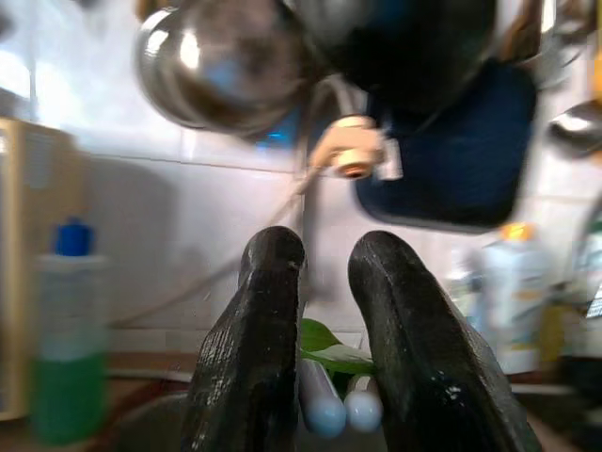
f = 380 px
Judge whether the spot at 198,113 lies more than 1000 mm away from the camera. No
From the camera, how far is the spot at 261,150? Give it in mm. 538
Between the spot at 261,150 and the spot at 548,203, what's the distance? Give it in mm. 481
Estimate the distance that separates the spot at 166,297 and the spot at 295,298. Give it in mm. 498
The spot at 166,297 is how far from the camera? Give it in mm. 523
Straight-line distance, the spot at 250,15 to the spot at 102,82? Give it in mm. 221
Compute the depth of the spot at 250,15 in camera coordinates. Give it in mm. 420
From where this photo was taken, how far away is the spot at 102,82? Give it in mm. 492
